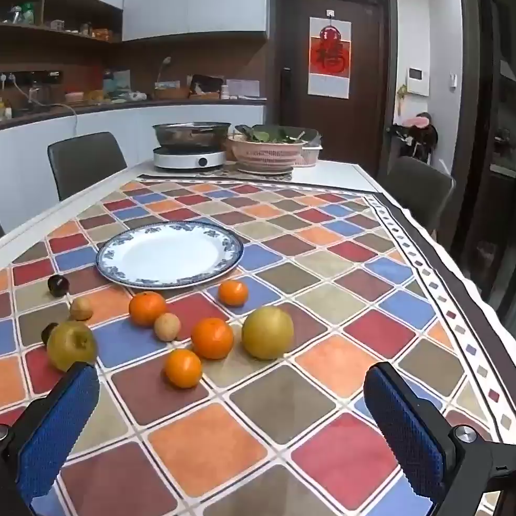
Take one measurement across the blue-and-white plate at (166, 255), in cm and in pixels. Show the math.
Actual span ≈ 21.5 cm
Edges: (97, 259), (242, 252)
Span in the image = sqrt((242 - 97)^2 + (259 - 252)^2) = 145 px
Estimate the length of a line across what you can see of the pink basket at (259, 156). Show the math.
Actual span ≈ 20.1 cm
Edges: (233, 154), (299, 157)
Span in the image = sqrt((299 - 233)^2 + (157 - 154)^2) = 66 px
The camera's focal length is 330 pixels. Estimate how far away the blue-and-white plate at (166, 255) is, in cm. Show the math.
Depth = focal length * actual span / span in the image = 330 * 21.5 / 145 = 48.9 cm
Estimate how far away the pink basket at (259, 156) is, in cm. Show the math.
Depth = focal length * actual span / span in the image = 330 * 20.1 / 66 = 100.5 cm
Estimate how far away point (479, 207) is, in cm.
157.1
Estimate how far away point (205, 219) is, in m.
0.62
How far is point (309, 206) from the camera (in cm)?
70.8
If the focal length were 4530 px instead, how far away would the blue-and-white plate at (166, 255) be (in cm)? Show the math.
Depth = focal length * actual span / span in the image = 4530 * 21.5 / 145 = 671.7 cm
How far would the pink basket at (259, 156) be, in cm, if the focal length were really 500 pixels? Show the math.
Depth = focal length * actual span / span in the image = 500 * 20.1 / 66 = 152.3 cm
